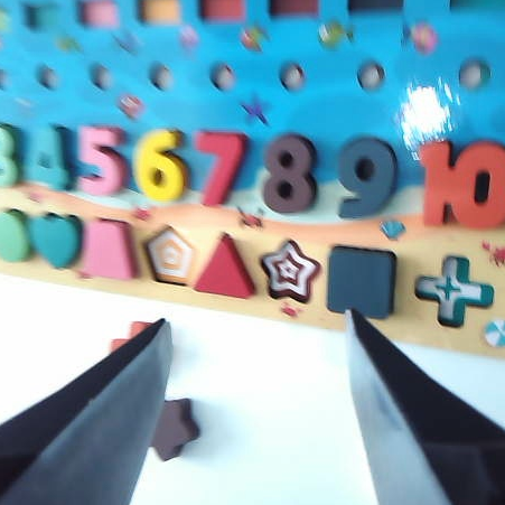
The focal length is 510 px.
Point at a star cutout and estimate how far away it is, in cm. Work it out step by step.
Pixel: (292, 272)
Edge pixels: (262, 266), (316, 274)
Apparent size = √((316 − 262)² + (274 − 266)²) = 55 px
Real size ≈ 3.1 cm
Distance = focal length × real size ÷ apparent size = 510 × 3.1 ÷ 55 = 28.7 cm
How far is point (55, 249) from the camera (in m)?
0.314
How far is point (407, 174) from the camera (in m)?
0.239
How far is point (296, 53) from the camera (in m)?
0.246
